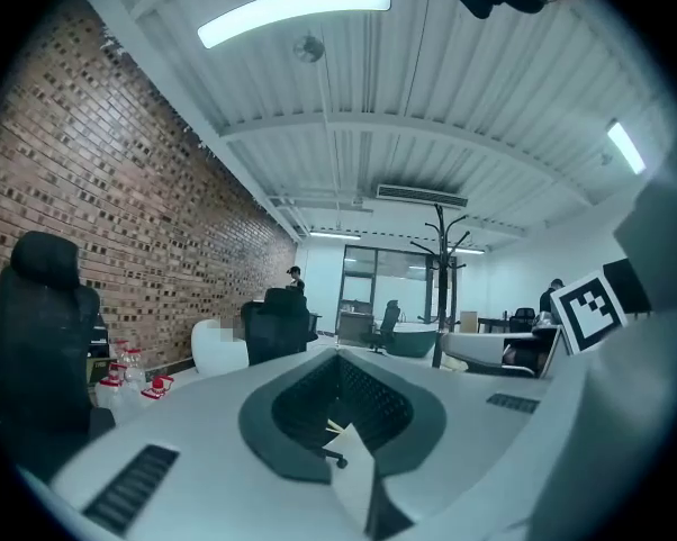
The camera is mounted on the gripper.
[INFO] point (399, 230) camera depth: 7.0 meters
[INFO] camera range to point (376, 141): 2.8 meters
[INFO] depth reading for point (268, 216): 5.0 meters
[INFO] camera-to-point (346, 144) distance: 3.0 meters
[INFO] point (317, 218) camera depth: 6.8 meters
